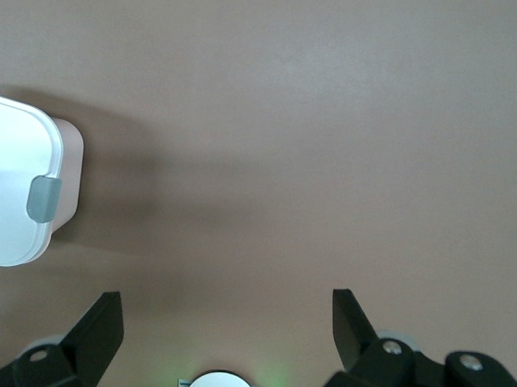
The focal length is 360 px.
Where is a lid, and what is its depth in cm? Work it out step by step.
Position in the image: (7, 144)
Edges: (8, 100), (8, 265)
Size in the image = 265 - 100 = 165 px
Actual size ≈ 24.2 cm
Depth = focal length × actual size / size in the image = 360 × 24.2 / 165 = 52.8 cm
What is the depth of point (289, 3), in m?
0.595
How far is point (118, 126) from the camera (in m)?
0.641
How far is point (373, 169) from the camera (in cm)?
63.5
